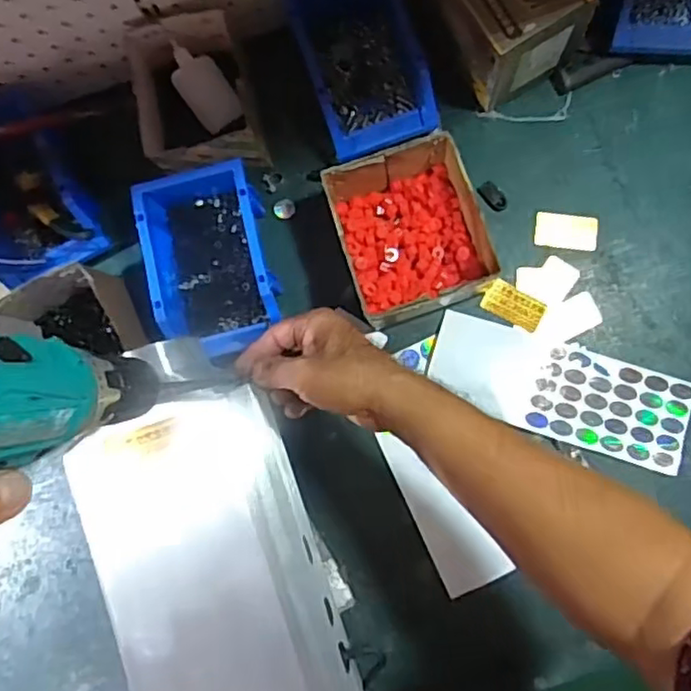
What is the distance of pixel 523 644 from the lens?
2.057ft

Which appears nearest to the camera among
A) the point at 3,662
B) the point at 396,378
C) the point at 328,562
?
the point at 396,378

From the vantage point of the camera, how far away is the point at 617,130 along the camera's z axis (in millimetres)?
658

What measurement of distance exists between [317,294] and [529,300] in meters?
0.23

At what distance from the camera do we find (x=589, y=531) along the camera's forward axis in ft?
1.23

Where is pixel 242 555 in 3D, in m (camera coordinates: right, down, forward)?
(-0.073, 0.151, 0.481)

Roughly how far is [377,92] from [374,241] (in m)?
0.17

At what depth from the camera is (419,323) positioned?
0.67m

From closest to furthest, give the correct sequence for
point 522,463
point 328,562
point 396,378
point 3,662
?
point 522,463, point 396,378, point 328,562, point 3,662

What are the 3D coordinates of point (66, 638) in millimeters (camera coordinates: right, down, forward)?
(-280, 294, 688)

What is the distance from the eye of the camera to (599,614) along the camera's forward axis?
0.37m

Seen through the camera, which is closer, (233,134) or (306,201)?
(233,134)

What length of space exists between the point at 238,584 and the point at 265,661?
0.06 meters

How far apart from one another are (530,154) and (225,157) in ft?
1.07

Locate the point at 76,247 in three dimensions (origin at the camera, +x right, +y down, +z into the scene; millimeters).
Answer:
(-278, -104, 676)

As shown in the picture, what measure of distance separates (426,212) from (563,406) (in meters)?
0.24

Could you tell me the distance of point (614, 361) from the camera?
25.32 inches

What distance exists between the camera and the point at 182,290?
0.68m

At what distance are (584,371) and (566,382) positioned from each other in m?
0.02

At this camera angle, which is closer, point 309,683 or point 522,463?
point 522,463

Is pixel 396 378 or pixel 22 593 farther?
pixel 22 593

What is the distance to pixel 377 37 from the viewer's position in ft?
2.27

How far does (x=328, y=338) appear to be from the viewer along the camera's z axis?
0.48 metres
